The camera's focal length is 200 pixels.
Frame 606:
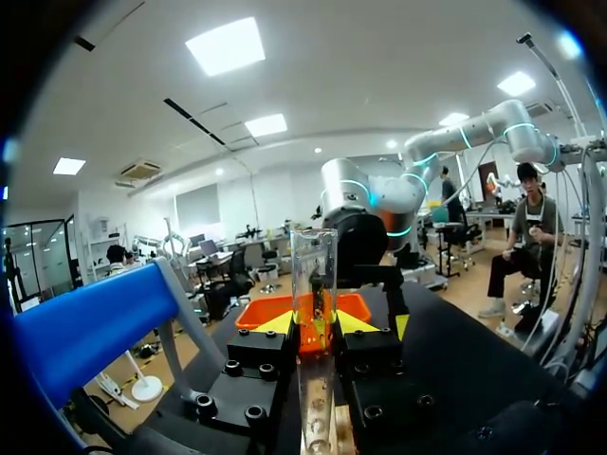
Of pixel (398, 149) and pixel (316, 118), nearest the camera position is pixel (316, 118).
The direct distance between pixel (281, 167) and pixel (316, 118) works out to 2.3 metres.
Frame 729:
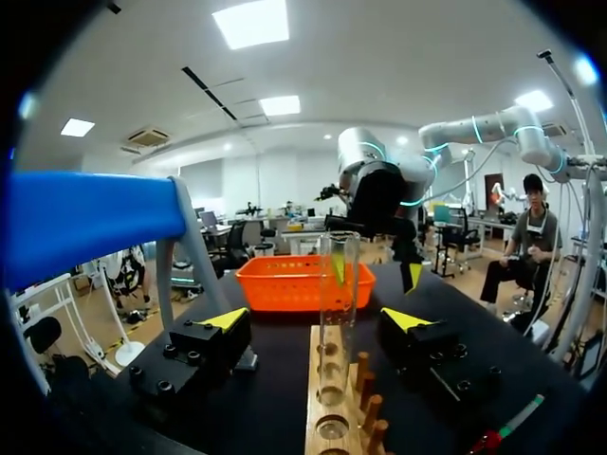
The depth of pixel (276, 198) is 5.1 metres.
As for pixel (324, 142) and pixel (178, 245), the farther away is pixel (324, 142).
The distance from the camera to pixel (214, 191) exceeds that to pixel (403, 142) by 0.9 metres.
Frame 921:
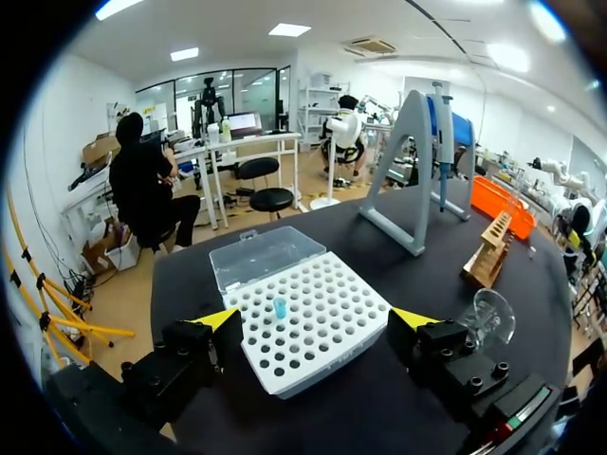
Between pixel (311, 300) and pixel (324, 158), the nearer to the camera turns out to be pixel (311, 300).
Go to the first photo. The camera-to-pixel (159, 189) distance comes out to 3.8 metres.
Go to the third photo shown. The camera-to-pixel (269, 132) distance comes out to 1.7 metres.
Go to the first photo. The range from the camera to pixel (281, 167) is 5.0 metres.
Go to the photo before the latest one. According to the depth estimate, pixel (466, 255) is 2.9 metres from the camera.
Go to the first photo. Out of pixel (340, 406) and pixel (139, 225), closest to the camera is pixel (340, 406).
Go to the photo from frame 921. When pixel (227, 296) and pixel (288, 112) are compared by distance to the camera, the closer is pixel (227, 296).
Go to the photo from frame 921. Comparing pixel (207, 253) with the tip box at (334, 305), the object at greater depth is pixel (207, 253).
